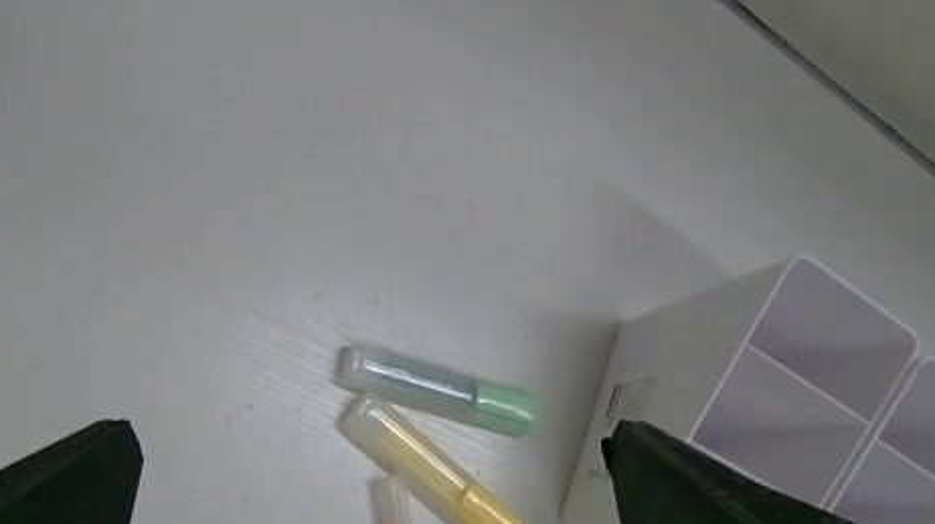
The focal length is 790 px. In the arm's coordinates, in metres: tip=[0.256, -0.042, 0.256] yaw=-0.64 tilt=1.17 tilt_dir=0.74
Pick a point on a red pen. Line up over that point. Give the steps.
Red pen: at (391, 500)
Where the gripper would land: (176, 501)
Error right in the picture: about 0.109 m
Error up in the picture: about 0.003 m
Picture right, in the arm's axes = (cos(yaw), sin(yaw)) = (cos(-0.64), sin(-0.64)) = (0.802, -0.597)
Picture up, in the arm's axes = (-sin(yaw), cos(yaw)) = (0.597, 0.802)
Move = error right * picture right + error up * picture up = 0.109 * (0.802, -0.597) + 0.003 * (0.597, 0.802) = (0.089, -0.063) m
Goal = tip + move = (0.256, -0.042) + (0.089, -0.063) = (0.345, -0.105) m
Distance to move = sqrt(0.089^2 + (-0.063)^2) = 0.109 m
Lined up already (within 0.02 m)? 0.109 >= 0.02, so no
